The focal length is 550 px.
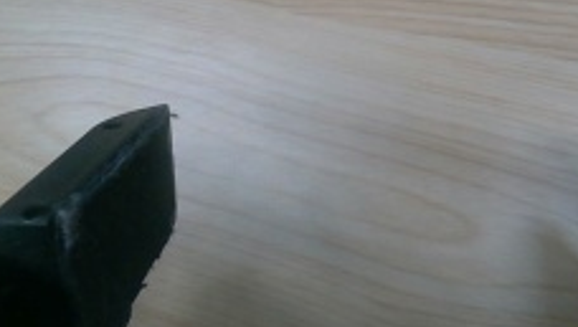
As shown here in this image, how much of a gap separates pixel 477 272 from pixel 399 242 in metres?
0.016

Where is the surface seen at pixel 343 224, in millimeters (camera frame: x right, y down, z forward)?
(12, 12, 116)

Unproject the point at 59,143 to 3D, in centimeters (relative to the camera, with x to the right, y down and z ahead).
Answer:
(-5.4, -0.5, 13.4)

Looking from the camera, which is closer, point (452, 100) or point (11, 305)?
point (11, 305)

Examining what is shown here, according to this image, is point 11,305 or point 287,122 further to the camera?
point 287,122

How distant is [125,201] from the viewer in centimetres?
7.9

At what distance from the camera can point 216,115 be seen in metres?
0.132

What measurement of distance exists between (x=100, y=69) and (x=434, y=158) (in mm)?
86

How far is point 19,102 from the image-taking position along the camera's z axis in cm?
14.2

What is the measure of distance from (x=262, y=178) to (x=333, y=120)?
0.069 ft

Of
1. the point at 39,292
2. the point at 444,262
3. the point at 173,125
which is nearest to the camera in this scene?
the point at 39,292

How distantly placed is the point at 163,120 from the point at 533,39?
0.304 feet

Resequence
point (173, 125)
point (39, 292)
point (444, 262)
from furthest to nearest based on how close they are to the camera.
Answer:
point (173, 125), point (444, 262), point (39, 292)

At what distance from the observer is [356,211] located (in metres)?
0.117

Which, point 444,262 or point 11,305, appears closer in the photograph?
point 11,305

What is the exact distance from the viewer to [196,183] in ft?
0.409

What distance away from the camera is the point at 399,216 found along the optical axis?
11.5 centimetres

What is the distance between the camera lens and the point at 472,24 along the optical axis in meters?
0.134

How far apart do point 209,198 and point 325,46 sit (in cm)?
4.8

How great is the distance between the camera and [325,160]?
0.403 feet

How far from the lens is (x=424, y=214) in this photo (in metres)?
0.114

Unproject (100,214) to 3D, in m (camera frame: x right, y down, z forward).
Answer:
(-0.024, 0.006, 0.073)
